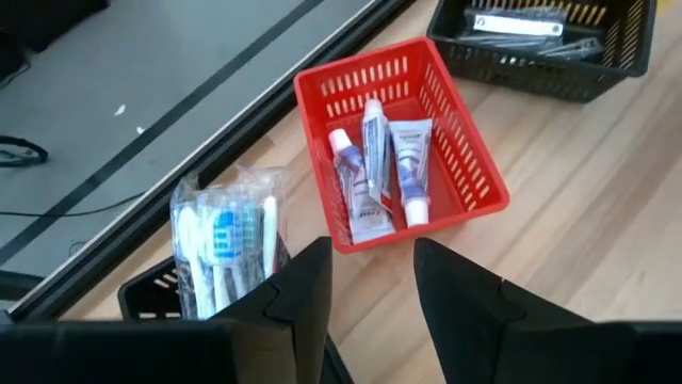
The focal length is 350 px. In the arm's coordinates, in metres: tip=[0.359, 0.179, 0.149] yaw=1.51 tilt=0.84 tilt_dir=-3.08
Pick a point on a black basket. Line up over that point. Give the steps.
Black basket: at (149, 293)
Where the gripper would land: (387, 322)
Gap right in the picture ≈ -0.159 m
Gap up in the picture ≈ 0.015 m
Picture right, in the arm's axes = (cos(yaw), sin(yaw)) = (cos(1.51), sin(1.51)) = (0.061, 0.998)
Picture up, in the arm's axes = (-sin(yaw), cos(yaw)) = (-0.998, 0.061)
Move = gap right × picture right + gap up × picture up = -0.159 × (0.061, 0.998) + 0.015 × (-0.998, 0.061) = (-0.025, -0.158) m
Goal = tip + move = (0.359, 0.179) + (-0.025, -0.158) = (0.334, 0.021) m
Length of the move = √((-0.025)² + (-0.158)²) = 0.160 m
Already lined up (within 0.02 m)? 0.160 ≥ 0.02, so no
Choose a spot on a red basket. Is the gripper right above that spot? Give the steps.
Red basket: at (468, 160)
Where the gripper would land: (387, 322)
Gap right in the picture ≈ 0.063 m
Gap up in the picture ≈ 0.101 m
Picture right, in the arm's axes = (cos(yaw), sin(yaw)) = (cos(1.51), sin(1.51)) = (0.061, 0.998)
Picture up, in the arm's axes = (-sin(yaw), cos(yaw)) = (-0.998, 0.061)
Move = gap right × picture right + gap up × picture up = 0.063 × (0.061, 0.998) + 0.101 × (-0.998, 0.061) = (-0.097, 0.069) m
Goal = tip + move = (0.359, 0.179) + (-0.097, 0.069) = (0.262, 0.248) m
Length of the move = √((-0.097)² + 0.069²) = 0.119 m
Lined up (within 0.02 m)? 0.119 ≥ 0.02, so no
